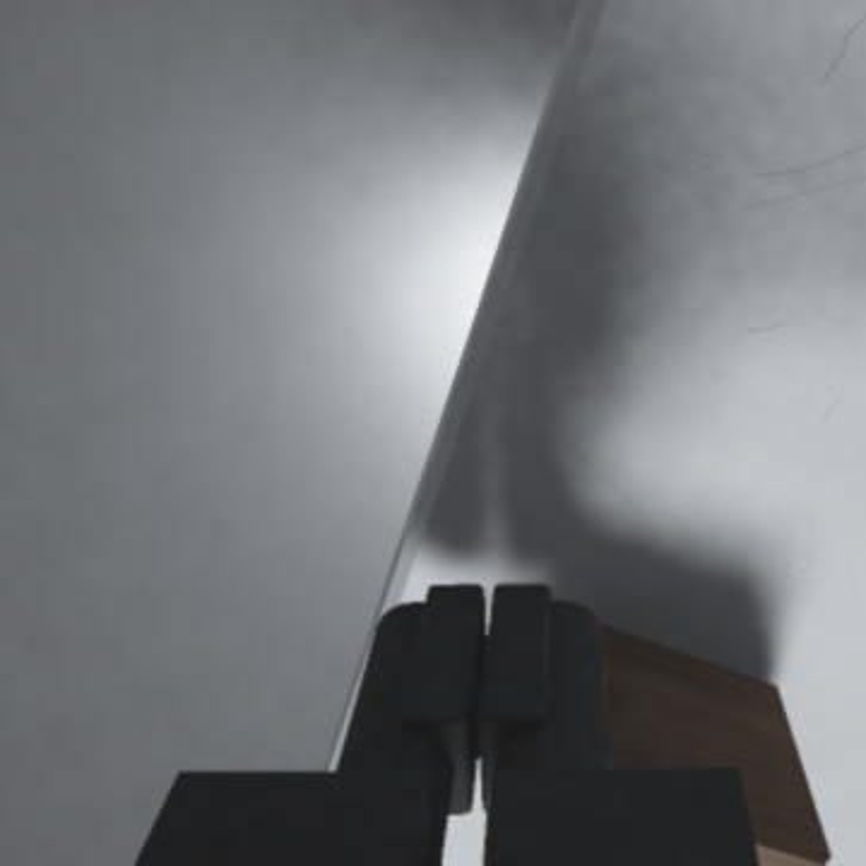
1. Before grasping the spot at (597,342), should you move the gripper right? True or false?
true
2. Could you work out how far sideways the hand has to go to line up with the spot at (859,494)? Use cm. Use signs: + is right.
+4.9
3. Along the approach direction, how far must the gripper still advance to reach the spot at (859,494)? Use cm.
1.3
